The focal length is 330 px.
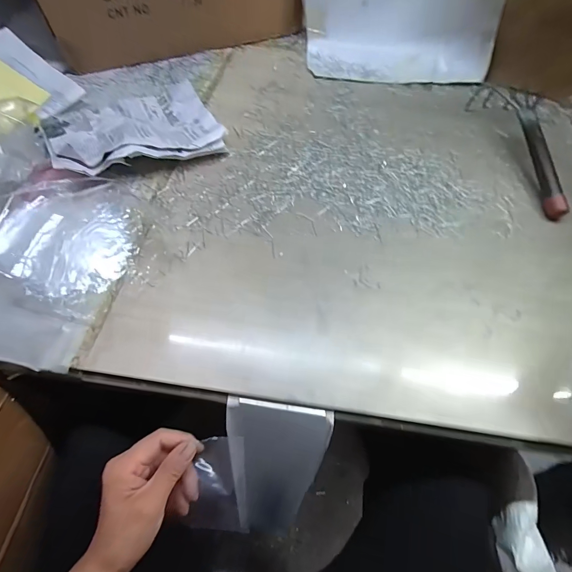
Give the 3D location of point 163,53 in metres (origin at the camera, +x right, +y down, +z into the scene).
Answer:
(-0.276, -0.525, 0.740)

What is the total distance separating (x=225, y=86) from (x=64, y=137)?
337mm

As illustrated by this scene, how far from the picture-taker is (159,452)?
303 mm

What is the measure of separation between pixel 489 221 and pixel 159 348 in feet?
1.683

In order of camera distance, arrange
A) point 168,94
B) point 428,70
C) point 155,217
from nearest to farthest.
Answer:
point 155,217 < point 168,94 < point 428,70

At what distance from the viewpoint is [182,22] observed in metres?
0.704

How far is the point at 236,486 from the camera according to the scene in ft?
1.215

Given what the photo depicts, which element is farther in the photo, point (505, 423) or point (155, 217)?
point (155, 217)

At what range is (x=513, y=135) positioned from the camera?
0.642 m

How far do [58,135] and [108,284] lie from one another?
29.9cm

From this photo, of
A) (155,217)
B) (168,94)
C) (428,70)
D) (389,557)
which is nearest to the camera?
(389,557)

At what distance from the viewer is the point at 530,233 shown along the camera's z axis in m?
0.499

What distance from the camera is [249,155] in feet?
1.890

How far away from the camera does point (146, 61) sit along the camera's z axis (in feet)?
2.429

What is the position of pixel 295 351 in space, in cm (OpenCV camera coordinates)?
(1.2, 7.8, 38.7)

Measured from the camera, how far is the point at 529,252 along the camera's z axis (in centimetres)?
48.2

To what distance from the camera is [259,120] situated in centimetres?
63.0

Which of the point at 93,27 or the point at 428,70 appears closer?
the point at 93,27

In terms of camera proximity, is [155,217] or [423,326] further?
[155,217]

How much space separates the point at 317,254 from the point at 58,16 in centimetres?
69.7

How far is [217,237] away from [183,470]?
11.67 inches

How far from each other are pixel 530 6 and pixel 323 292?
0.736m

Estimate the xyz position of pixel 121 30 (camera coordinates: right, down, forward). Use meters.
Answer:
(-0.341, -0.529, 0.678)
